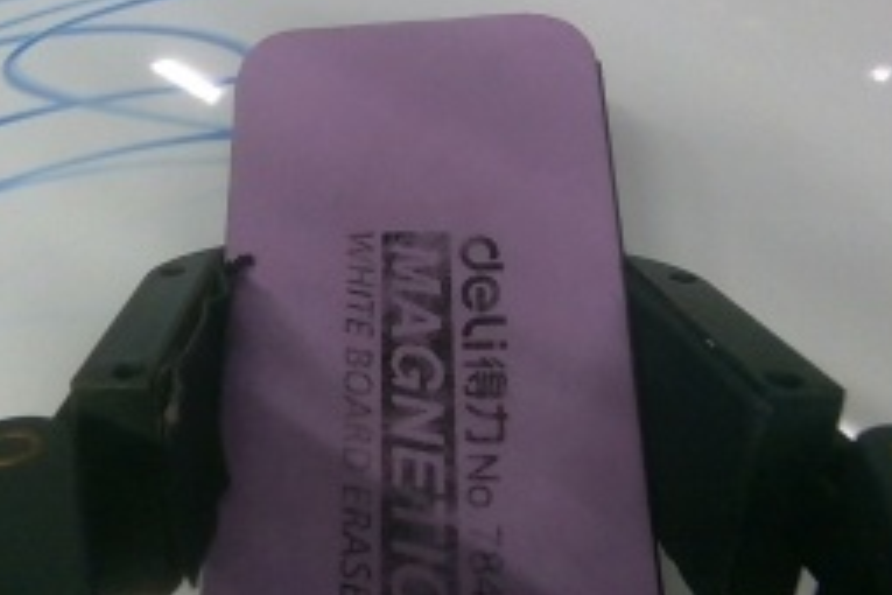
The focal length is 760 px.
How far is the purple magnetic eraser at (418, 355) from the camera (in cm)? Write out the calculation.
Actual size ≈ 4.4 cm
Opposite edges: (229, 355), (627, 355)
Apparent size = 627 - 229 = 398 px
Distance = focal length * actual size / apparent size = 760 * 4.4 / 398 = 8.4 cm
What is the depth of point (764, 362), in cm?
6.9
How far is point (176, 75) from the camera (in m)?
0.143
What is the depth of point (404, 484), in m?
0.081
